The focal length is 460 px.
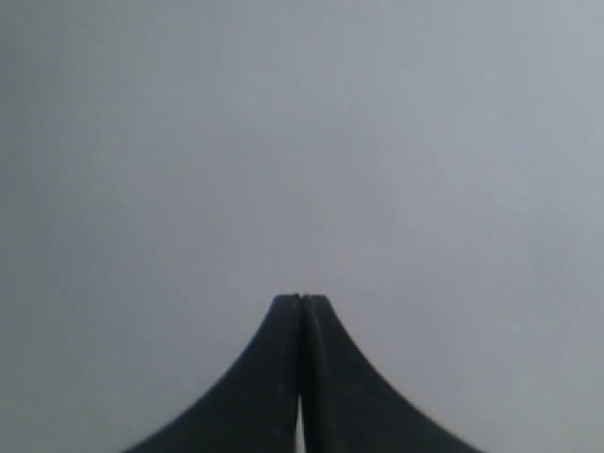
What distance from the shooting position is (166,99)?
0.51 meters

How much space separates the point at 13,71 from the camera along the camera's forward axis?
19.72 inches

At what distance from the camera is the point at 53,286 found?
1.654ft

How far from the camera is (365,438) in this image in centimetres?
6.1

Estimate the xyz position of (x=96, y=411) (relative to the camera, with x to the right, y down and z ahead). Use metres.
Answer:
(-0.220, 0.223, 0.507)

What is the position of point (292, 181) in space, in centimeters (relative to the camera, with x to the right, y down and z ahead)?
(-0.9, -2.6, 51.4)

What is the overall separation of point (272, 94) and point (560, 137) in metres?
0.33

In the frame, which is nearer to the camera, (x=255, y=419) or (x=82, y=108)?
(x=255, y=419)

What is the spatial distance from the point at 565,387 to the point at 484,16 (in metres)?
0.42

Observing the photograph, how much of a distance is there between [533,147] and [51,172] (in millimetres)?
531

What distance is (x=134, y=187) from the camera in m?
0.51

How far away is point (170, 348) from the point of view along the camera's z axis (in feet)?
1.67

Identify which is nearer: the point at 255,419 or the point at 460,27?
the point at 255,419

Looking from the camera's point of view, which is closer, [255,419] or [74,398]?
[255,419]

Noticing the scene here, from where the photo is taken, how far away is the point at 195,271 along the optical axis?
1.674 feet

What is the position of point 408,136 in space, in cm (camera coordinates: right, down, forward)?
(12.0, -7.7, 52.0)

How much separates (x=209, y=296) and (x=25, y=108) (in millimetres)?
282

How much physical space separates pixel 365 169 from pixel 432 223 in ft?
0.32

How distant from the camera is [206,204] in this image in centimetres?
51.2

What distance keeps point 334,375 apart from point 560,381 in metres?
0.55

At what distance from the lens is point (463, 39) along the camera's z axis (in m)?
0.52
